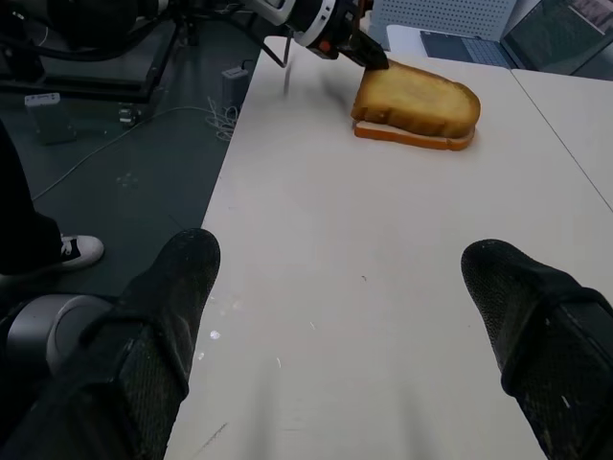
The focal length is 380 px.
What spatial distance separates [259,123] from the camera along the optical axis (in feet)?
1.30

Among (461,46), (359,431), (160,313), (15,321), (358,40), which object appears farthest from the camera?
(461,46)

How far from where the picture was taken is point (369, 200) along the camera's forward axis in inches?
13.18

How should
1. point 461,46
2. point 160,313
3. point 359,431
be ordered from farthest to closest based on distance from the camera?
point 461,46
point 359,431
point 160,313

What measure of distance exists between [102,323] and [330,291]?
0.679 feet

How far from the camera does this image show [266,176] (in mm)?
342

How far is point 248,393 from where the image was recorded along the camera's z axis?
0.21m

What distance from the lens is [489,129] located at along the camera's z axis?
0.44m

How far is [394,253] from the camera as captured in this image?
0.964 ft

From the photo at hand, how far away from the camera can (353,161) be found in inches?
14.61

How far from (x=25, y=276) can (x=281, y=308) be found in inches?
41.88

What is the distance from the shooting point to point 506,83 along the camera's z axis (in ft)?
1.72

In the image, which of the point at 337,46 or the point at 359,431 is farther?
the point at 337,46

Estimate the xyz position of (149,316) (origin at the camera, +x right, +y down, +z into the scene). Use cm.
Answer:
(-2.7, 1.5, 6.6)

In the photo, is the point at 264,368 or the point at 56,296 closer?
the point at 264,368

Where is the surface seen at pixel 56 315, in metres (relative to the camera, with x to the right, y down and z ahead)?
(-0.206, 0.070, 0.313)

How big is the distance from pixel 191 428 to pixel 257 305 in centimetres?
8.2

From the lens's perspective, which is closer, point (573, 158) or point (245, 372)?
point (245, 372)

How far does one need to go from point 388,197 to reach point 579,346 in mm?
286

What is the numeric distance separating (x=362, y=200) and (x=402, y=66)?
0.20m

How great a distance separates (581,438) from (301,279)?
0.21 meters

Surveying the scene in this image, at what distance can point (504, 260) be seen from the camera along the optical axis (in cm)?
8.6

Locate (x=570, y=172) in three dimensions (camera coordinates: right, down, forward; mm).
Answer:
(287, -64, 399)
